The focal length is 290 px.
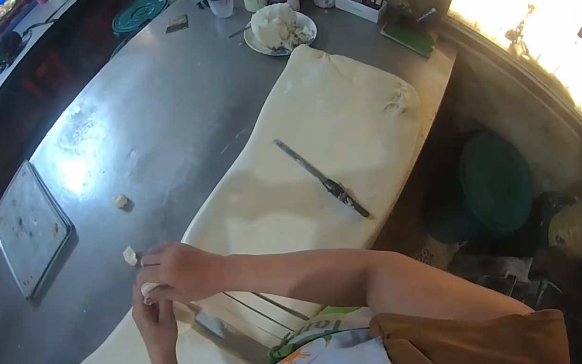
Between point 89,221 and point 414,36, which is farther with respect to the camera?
point 414,36

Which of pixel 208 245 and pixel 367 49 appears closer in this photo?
pixel 208 245

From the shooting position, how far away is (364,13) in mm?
911

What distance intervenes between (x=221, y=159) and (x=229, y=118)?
134 millimetres

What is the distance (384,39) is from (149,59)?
2.888 ft

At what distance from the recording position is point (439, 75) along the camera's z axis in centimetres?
86.7

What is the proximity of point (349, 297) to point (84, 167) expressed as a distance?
880mm

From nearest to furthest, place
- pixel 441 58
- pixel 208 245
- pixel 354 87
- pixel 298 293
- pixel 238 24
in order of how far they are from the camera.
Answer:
pixel 298 293
pixel 208 245
pixel 354 87
pixel 441 58
pixel 238 24

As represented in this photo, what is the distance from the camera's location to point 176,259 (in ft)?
1.230

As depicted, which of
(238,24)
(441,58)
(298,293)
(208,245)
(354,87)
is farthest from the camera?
(238,24)

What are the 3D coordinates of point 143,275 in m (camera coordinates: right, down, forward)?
(-0.213, 0.140, 0.368)

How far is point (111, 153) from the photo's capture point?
780 millimetres

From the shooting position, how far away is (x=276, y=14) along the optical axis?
87.6cm

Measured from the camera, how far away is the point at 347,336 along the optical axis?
0.331 meters

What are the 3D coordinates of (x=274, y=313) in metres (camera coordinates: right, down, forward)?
(-0.031, 0.286, 0.583)

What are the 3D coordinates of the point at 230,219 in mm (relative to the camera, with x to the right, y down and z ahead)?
(-141, 89, 661)

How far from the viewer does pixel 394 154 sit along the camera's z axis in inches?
29.18

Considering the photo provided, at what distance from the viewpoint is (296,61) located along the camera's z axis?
82.6 centimetres

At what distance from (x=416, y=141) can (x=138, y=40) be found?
43.69 inches

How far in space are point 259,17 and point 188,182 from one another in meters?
0.587

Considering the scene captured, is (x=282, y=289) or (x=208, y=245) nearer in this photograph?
(x=282, y=289)

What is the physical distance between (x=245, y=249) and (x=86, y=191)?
1.814ft

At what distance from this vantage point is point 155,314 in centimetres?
37.7
